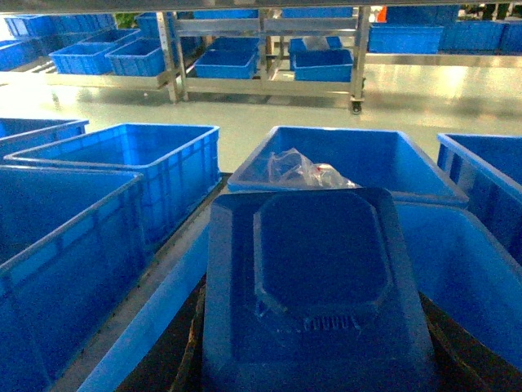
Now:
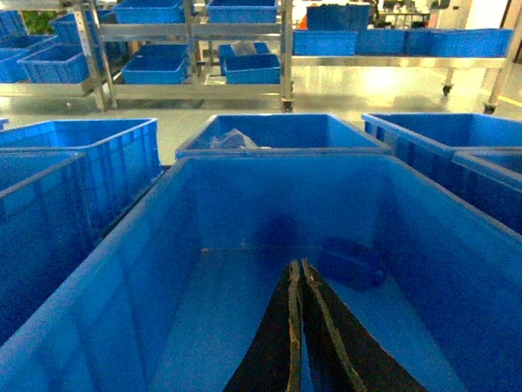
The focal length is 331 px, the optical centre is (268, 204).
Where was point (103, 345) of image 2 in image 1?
out of view
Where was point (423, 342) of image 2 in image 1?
out of view
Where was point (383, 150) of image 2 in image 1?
[458, 201]
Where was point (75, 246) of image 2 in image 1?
[128, 266]
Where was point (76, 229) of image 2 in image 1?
[129, 250]
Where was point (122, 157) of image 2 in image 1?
[181, 170]
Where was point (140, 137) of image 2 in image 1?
[200, 148]
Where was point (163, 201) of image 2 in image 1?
[206, 253]
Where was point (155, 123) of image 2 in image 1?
[217, 132]
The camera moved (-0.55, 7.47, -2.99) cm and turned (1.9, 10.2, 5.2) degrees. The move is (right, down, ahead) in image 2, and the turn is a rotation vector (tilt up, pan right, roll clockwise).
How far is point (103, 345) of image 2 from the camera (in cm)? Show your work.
Match in image 1: out of view, so can't triangulate
Depth ≈ 21.9 cm
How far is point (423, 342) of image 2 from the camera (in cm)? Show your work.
Match in image 1: out of view, so can't triangulate
Depth ≈ 35.5 cm
